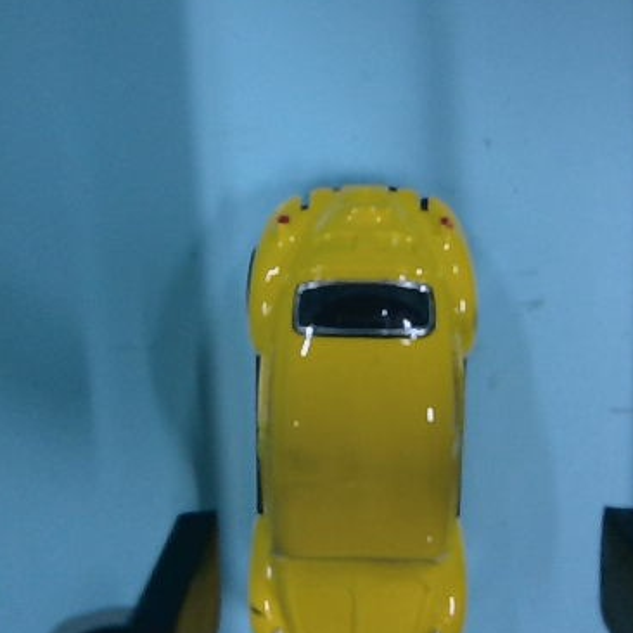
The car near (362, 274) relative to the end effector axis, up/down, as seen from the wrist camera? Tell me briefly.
5.6 cm up in the tool frame.
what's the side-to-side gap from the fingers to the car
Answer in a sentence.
I'd say 0.9 cm left.
